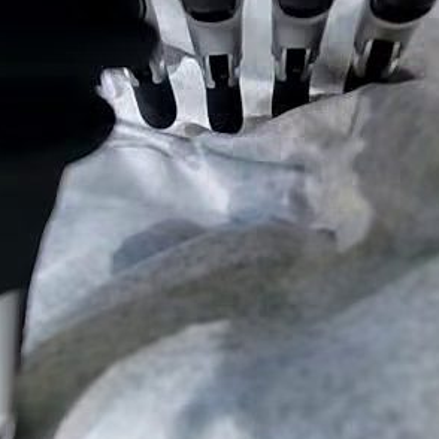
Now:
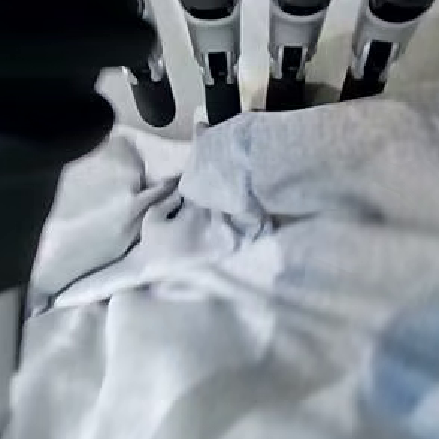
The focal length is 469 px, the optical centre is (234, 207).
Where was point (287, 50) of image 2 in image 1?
on the gripper
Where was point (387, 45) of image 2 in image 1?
on the gripper
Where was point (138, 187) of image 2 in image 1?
hidden
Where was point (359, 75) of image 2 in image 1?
on the gripper
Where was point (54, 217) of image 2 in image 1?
out of view
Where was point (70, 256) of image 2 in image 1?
out of view
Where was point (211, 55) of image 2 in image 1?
on the gripper
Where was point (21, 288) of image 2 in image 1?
on the gripper
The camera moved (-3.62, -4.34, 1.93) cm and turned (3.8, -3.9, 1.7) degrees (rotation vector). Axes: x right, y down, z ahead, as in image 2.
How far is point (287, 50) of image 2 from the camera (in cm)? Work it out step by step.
Same point in image 1: it moves with the camera, so can't triangulate
Depth by eye ≈ 14.0 cm
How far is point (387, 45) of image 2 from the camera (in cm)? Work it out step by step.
Same point in image 1: it moves with the camera, so can't triangulate
Depth by eye ≈ 12.8 cm
